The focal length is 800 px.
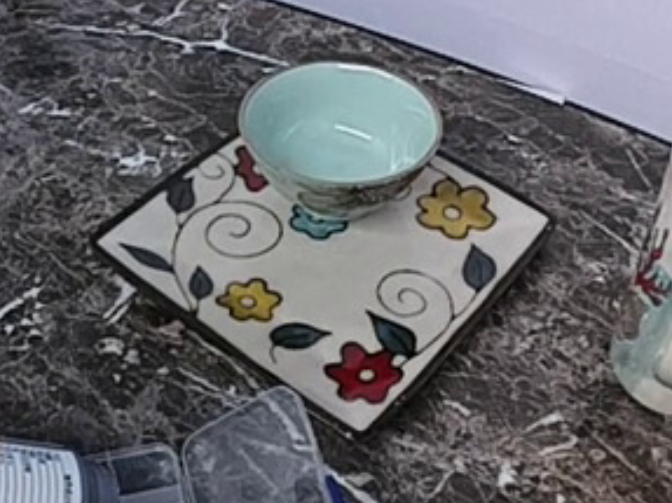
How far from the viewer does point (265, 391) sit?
413 mm

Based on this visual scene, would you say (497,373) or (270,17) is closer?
(497,373)

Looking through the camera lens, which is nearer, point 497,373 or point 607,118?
point 497,373

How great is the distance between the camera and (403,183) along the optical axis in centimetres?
44.3

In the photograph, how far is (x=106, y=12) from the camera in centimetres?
69.0

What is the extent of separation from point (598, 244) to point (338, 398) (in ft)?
0.709

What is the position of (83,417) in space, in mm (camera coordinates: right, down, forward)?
(-130, 87, 397)

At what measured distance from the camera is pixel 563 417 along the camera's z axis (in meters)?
0.416

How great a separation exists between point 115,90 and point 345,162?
21.9 centimetres

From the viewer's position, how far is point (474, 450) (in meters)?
0.400

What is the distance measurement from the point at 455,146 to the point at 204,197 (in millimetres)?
187

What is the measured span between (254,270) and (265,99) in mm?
106

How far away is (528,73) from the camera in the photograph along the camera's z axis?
655mm

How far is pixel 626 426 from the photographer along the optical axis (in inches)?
16.27

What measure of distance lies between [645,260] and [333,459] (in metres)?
0.184

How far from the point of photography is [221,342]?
41.9 centimetres

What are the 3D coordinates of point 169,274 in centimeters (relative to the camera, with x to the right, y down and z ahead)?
(-9.5, 1.3, 45.2)

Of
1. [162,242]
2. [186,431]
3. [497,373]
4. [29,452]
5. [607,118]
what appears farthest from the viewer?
[607,118]

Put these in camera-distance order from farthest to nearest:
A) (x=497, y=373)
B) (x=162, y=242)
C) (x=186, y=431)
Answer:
1. (x=162, y=242)
2. (x=497, y=373)
3. (x=186, y=431)

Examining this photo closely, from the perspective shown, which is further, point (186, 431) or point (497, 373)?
point (497, 373)

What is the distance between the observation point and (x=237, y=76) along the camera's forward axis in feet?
2.035

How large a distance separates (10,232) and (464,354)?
294 millimetres

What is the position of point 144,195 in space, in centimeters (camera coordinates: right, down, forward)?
(-12.0, -3.5, 49.2)
